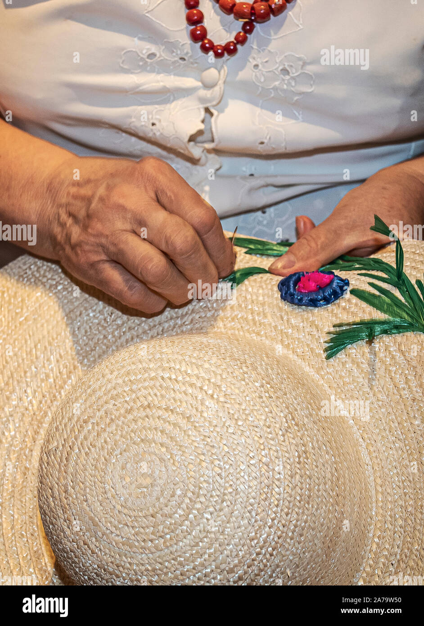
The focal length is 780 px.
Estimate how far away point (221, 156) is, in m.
0.642
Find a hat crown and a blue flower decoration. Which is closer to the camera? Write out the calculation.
Hat crown: at (203, 471), depth: about 41.9 cm
Blue flower decoration: at (311, 295), depth: about 49.8 cm
Depths: 41.9 < 49.8
Closer: hat crown
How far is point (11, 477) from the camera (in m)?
0.508
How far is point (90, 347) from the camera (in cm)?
53.4
